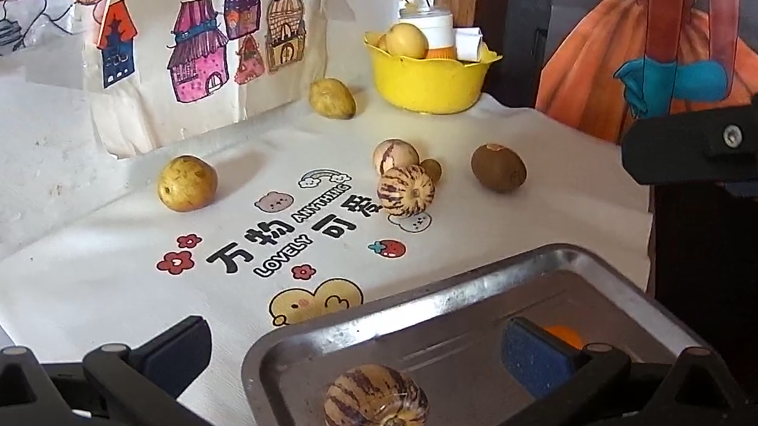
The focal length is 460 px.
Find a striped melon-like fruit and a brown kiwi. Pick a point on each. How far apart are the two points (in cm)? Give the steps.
Striped melon-like fruit: pixel (375, 405), depth: about 20.7 cm
Brown kiwi: pixel (498, 168), depth: about 47.4 cm
Gap across the image: about 20.1 cm
Depth gap = 47.4 - 20.7 = 26.7 cm
Straight-line distance = sqrt(gap across the image^2 + depth gap^2) = sqrt(20.1^2 + 26.7^2) = 33.4 cm
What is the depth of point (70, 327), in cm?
28.1
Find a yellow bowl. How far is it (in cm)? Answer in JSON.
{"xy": [432, 80], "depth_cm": 62.9}
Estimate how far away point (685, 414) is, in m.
0.06
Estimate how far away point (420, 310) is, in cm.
31.6
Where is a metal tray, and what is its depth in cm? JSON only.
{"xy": [401, 304], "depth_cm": 31.1}
